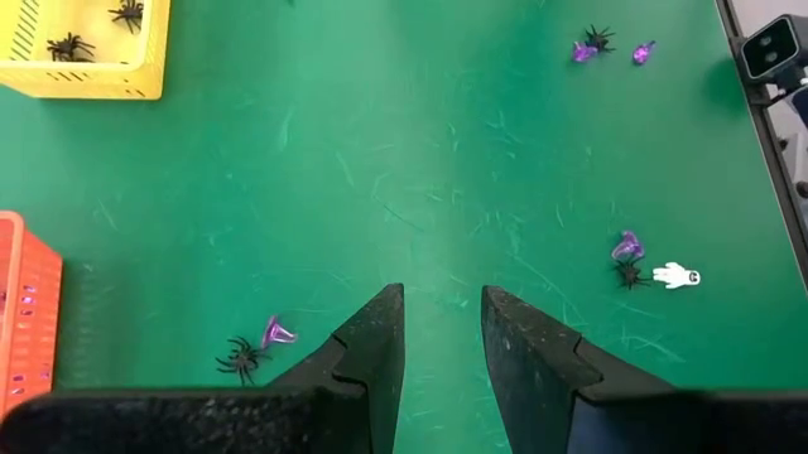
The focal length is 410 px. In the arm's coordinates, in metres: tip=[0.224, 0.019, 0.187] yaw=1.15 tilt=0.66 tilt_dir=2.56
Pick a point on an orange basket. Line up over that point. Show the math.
Orange basket: pixel (29, 260)
Going straight down, the gripper lands at: (390, 337)
Offset right in the picture ≈ -0.211 m
Offset up in the picture ≈ 0.039 m
Picture right, in the arm's axes = (cos(yaw), sin(yaw)) = (cos(1.15), sin(1.15)) = (0.408, 0.913)
Picture up, in the arm's axes = (-sin(yaw), cos(yaw)) = (-0.913, 0.408)
Move = offset right * picture right + offset up * picture up = -0.211 * (0.408, 0.913) + 0.039 * (-0.913, 0.408) = (-0.122, -0.177) m
Goal = tip + move = (0.224, 0.019) + (-0.122, -0.177) = (0.102, -0.158) m
Distance to move = sqrt((-0.122)^2 + (-0.177)^2) = 0.215 m
Lined up already (within 0.02 m)? 0.215 >= 0.02, so no
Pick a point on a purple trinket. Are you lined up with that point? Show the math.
Purple trinket: pixel (629, 247)
Going straight down, the gripper lands at: (390, 337)
Offset right in the picture ≈ 0.195 m
Offset up in the picture ≈ 0.071 m
Picture right, in the arm's axes = (cos(yaw), sin(yaw)) = (cos(1.15), sin(1.15)) = (0.408, 0.913)
Picture up, in the arm's axes = (-sin(yaw), cos(yaw)) = (-0.913, 0.408)
Move = offset right * picture right + offset up * picture up = 0.195 * (0.408, 0.913) + 0.071 * (-0.913, 0.408) = (0.015, 0.207) m
Goal = tip + move = (0.224, 0.019) + (0.015, 0.207) = (0.239, 0.226) m
Distance to move = sqrt(0.015^2 + 0.207^2) = 0.208 m
Lined up (within 0.02 m)? 0.208 >= 0.02, so no
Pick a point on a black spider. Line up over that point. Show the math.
Black spider: pixel (63, 48)
Going straight down, the gripper lands at: (390, 337)
Offset right in the picture ≈ -0.252 m
Offset up in the picture ≈ 0.210 m
Picture right, in the arm's axes = (cos(yaw), sin(yaw)) = (cos(1.15), sin(1.15)) = (0.408, 0.913)
Picture up, in the arm's axes = (-sin(yaw), cos(yaw)) = (-0.913, 0.408)
Move = offset right * picture right + offset up * picture up = -0.252 * (0.408, 0.913) + 0.210 * (-0.913, 0.408) = (-0.295, -0.144) m
Goal = tip + move = (0.224, 0.019) + (-0.295, -0.144) = (-0.071, -0.125) m
Distance to move = sqrt((-0.295)^2 + (-0.144)^2) = 0.328 m
Lined up already (within 0.02 m)? 0.328 >= 0.02, so no
